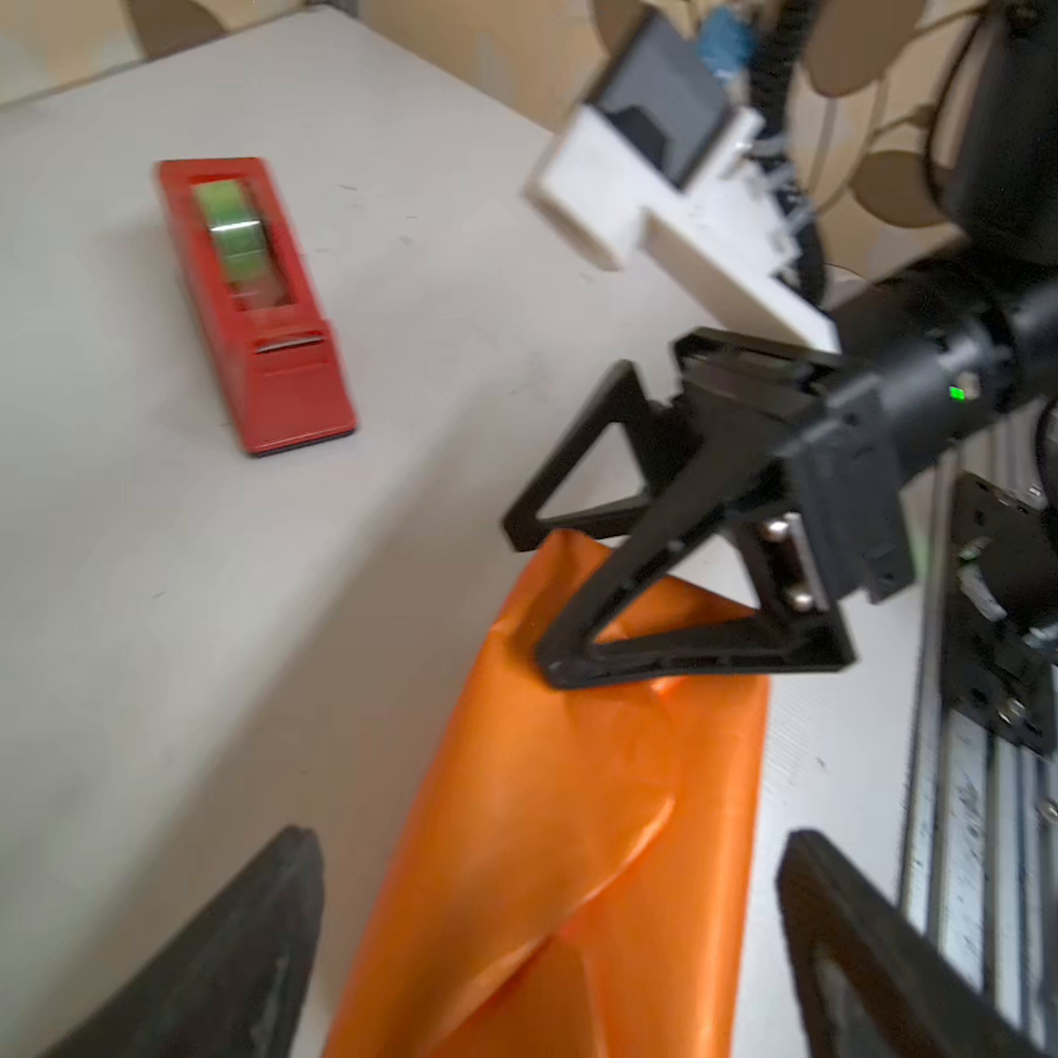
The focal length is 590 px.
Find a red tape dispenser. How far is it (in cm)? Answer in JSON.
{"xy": [240, 255], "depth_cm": 30.4}
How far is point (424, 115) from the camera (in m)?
0.54
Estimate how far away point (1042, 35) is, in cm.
12.8
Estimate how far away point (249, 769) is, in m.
0.25
